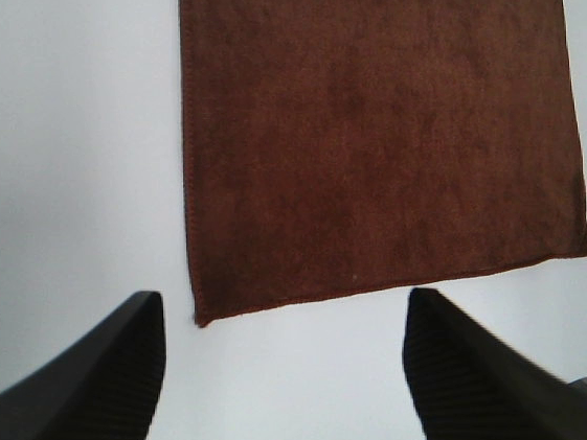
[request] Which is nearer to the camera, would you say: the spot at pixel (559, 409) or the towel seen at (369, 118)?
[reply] spot at pixel (559, 409)
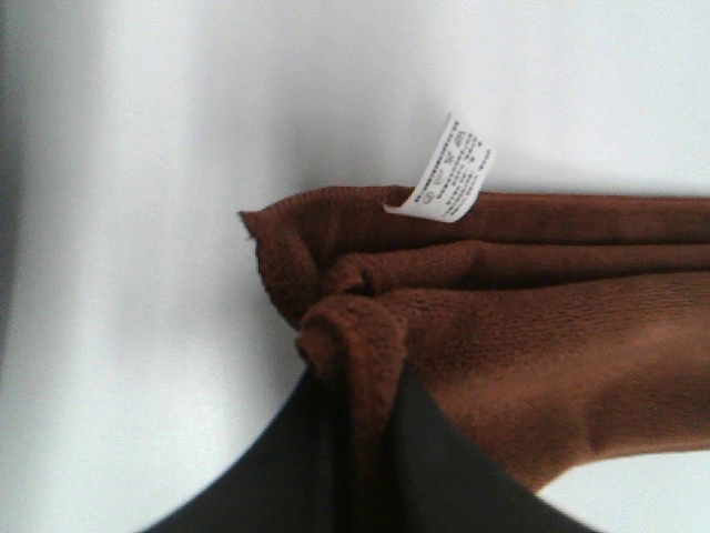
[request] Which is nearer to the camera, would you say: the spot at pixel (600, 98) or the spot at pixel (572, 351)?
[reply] spot at pixel (572, 351)
